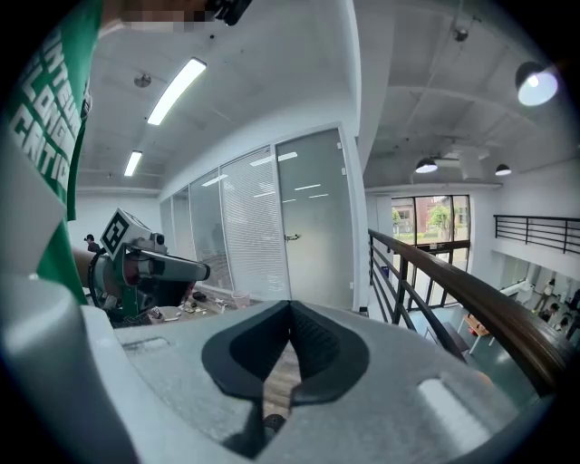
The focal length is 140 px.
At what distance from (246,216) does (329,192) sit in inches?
47.27

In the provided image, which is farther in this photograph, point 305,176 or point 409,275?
point 409,275

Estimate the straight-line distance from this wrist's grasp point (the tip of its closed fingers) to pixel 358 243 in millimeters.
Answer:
1496

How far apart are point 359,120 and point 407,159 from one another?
3.777 m

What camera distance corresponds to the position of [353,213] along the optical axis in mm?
1411

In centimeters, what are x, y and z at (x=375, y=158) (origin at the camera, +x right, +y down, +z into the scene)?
(259.5, -228.6, 355.5)

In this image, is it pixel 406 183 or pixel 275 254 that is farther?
pixel 406 183

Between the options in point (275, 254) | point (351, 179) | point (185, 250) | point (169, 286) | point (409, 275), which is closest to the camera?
point (169, 286)

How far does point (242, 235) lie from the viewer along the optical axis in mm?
2036

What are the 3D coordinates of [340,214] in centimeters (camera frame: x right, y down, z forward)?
(55.2, -20.1, 150.1)

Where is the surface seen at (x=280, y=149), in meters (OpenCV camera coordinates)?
(-0.150, -1.119, 1.682)

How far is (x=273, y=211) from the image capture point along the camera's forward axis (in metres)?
1.791

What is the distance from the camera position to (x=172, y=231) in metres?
2.991

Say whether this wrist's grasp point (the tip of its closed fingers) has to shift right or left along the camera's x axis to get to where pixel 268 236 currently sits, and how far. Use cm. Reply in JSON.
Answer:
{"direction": "left", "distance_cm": 30.7}

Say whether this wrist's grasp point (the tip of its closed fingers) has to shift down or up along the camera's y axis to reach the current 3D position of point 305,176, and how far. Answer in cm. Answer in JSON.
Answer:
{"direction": "up", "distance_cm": 73.5}

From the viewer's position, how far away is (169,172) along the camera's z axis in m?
2.928

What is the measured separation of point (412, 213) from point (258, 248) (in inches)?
197.03

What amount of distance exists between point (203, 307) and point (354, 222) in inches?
98.13

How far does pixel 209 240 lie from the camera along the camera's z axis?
2.357 meters

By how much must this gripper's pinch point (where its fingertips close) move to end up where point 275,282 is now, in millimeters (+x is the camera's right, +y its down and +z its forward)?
(-232, 673, 1799)

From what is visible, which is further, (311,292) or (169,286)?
(311,292)

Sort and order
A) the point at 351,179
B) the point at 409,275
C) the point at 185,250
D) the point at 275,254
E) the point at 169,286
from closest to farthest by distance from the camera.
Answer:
the point at 169,286, the point at 351,179, the point at 275,254, the point at 185,250, the point at 409,275

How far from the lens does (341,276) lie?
156.5 centimetres

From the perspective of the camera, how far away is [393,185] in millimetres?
3454

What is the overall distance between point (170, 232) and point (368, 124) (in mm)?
4651

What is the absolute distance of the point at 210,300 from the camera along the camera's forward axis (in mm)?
2043

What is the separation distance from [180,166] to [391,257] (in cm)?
648.8
